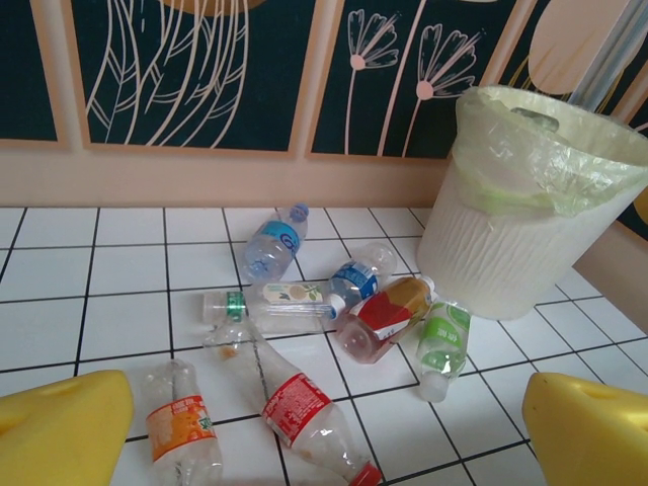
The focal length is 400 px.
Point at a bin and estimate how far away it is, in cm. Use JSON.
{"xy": [506, 263], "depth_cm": 56.8}
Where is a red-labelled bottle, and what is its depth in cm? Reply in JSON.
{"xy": [299, 408], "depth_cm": 39.5}
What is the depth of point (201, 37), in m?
0.549
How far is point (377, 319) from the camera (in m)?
0.502
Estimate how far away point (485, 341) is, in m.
0.608
